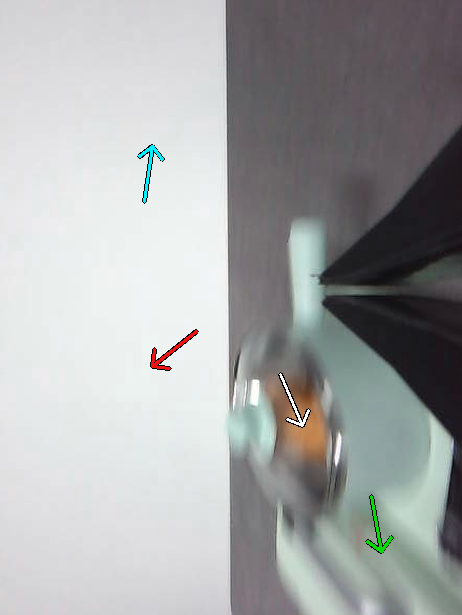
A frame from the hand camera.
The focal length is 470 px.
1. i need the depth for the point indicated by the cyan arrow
around 0.705 meters
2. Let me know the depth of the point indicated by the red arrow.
around 0.809 meters
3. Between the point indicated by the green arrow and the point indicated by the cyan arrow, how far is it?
around 0.590 meters
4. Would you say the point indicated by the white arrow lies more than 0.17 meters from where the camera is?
yes
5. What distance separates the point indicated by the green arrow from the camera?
around 0.392 meters
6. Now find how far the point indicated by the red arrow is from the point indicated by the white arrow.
around 0.467 meters
